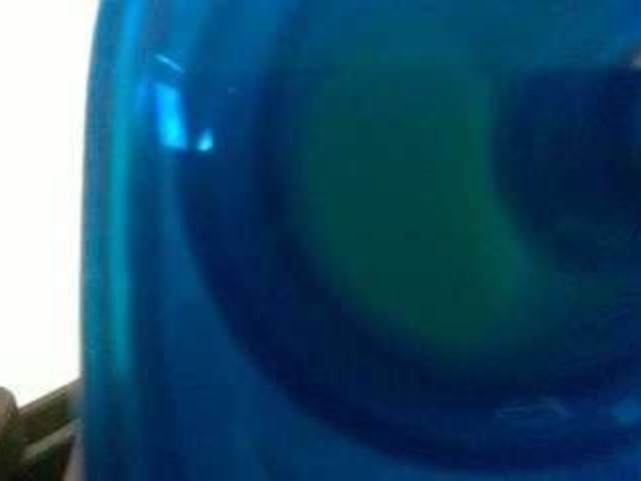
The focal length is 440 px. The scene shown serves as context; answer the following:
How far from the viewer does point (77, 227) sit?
0.221 meters

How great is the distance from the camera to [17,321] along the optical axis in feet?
0.701

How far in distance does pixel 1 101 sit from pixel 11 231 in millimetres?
75

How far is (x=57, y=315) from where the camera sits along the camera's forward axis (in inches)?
8.46

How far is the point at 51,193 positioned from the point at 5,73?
0.077 meters

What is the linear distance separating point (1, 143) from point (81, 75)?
0.190ft

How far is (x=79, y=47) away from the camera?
233mm

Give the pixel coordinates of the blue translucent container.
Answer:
[401,241]

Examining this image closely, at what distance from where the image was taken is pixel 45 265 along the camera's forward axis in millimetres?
218

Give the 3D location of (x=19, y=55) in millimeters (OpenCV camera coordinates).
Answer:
(-171, -105, 231)

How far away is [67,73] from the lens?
0.758ft

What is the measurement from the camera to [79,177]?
22.4cm

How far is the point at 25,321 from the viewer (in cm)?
21.4

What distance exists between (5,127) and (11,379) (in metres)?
0.137

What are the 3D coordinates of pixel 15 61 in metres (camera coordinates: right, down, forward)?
(-0.173, -0.102, 0.231)
